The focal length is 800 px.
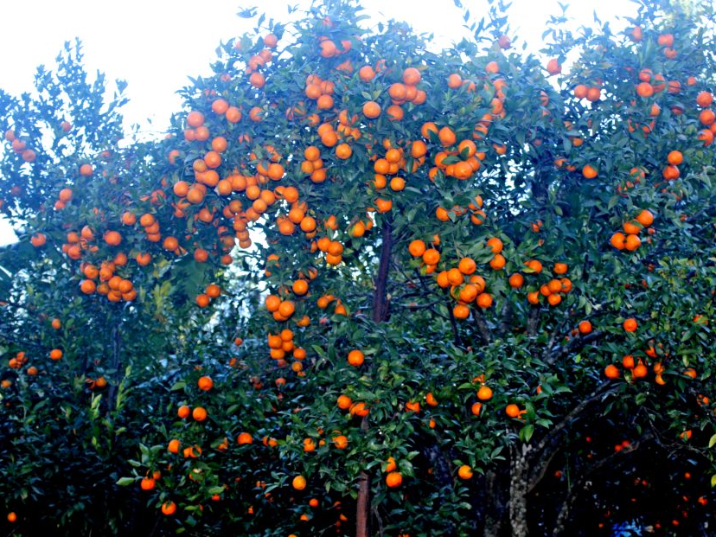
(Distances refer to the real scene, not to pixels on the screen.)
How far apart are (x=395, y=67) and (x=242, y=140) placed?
986mm

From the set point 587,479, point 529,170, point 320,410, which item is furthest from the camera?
point 587,479

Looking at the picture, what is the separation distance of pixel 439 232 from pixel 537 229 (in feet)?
2.69

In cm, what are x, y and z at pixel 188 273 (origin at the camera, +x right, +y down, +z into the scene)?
(-106, 3, 504)

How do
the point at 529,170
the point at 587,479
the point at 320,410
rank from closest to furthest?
the point at 320,410, the point at 529,170, the point at 587,479

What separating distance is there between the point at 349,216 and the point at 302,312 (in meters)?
0.65

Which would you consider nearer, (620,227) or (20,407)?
(620,227)

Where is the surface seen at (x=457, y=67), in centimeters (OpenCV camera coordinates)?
(56, -113, 449)

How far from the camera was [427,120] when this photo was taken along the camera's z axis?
436 centimetres

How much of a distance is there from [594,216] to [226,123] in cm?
229

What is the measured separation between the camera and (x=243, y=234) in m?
4.90

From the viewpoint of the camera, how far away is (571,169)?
4821mm

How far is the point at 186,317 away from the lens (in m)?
5.53

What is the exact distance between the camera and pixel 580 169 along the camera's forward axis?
4796mm

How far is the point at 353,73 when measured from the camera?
4.38 m

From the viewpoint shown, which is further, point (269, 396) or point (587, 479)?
point (587, 479)

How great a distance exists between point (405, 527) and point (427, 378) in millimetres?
1272

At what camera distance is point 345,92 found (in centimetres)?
425

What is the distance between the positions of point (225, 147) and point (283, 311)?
0.99m

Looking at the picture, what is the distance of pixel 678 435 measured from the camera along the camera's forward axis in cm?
540

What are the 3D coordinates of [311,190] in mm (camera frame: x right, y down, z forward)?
(-263, -444, 4551)

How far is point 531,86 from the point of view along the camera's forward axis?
4590mm

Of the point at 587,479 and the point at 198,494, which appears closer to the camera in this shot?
the point at 198,494
